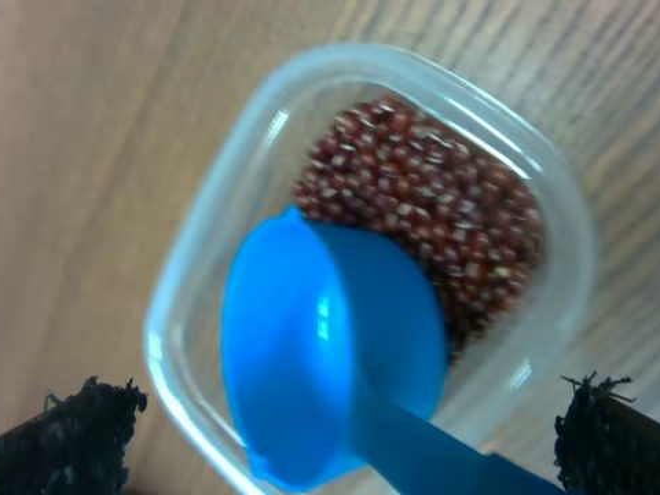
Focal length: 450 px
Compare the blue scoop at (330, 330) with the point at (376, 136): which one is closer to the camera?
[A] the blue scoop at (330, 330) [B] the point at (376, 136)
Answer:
[B] the point at (376, 136)
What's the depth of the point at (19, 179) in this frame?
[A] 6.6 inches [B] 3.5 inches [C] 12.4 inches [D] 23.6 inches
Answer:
[C] 12.4 inches
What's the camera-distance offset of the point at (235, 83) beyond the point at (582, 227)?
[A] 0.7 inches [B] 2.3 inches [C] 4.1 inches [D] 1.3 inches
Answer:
[B] 2.3 inches
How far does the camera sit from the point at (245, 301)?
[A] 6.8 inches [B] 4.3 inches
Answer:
[A] 6.8 inches
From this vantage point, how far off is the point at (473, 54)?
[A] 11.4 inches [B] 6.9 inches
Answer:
[B] 6.9 inches
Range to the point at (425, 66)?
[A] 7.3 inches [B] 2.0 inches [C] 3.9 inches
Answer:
[A] 7.3 inches
